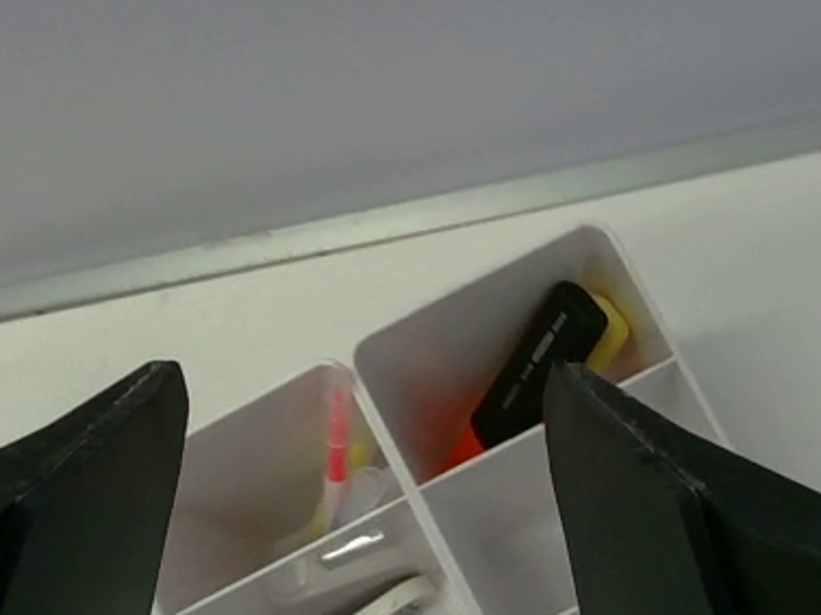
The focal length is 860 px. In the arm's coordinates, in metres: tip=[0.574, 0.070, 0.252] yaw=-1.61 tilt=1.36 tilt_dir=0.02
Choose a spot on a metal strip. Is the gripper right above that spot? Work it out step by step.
Metal strip: at (441, 211)
Where the gripper would land: (543, 582)
Gap right in the picture ≈ -0.038 m
Gap up in the picture ≈ 0.197 m
Picture right, in the arm's axes = (cos(yaw), sin(yaw)) = (cos(-1.61), sin(-1.61)) = (-0.039, -0.999)
Picture up, in the arm's axes = (-sin(yaw), cos(yaw)) = (0.999, -0.039)
Move = gap right × picture right + gap up × picture up = -0.038 × (-0.039, -0.999) + 0.197 × (0.999, -0.039) = (0.198, 0.030) m
Target = tip + move = (0.574, 0.070) + (0.198, 0.030) = (0.772, 0.100) m
Distance to move = √(0.198² + 0.030²) = 0.200 m
Lined up (within 0.02 m)? 0.200 ≥ 0.02, so no
